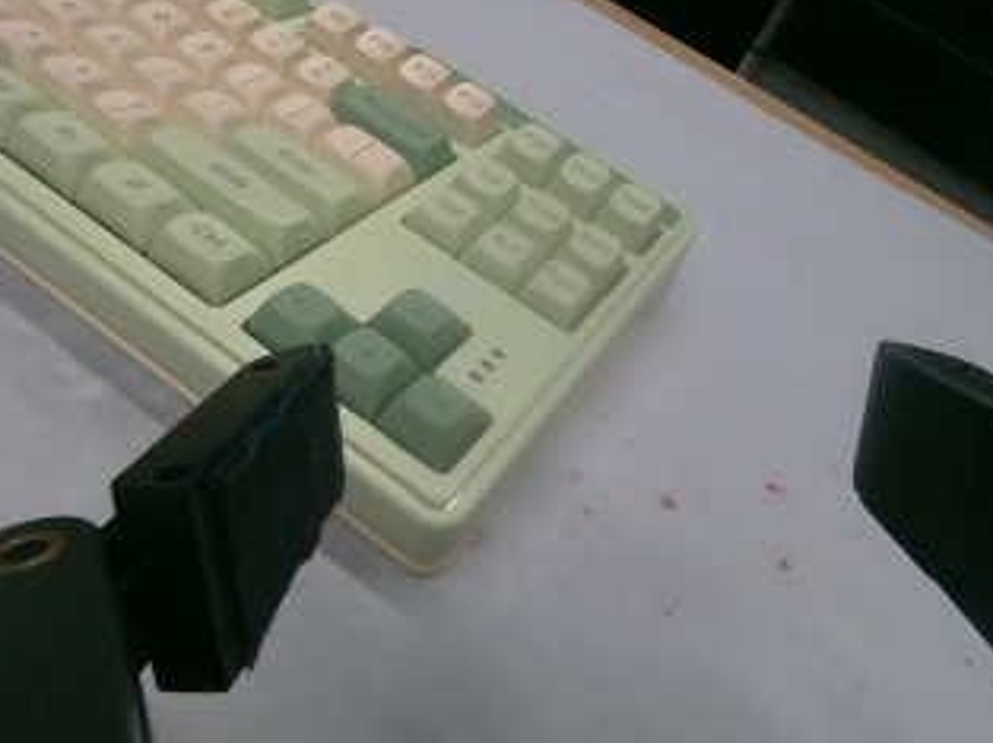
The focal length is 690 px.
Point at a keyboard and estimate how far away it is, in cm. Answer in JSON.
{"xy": [252, 179], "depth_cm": 17.6}
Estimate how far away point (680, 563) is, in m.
0.18
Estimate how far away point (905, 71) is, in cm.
142.9
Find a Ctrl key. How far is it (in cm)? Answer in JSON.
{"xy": [201, 252], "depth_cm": 15.7}
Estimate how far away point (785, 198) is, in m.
0.35
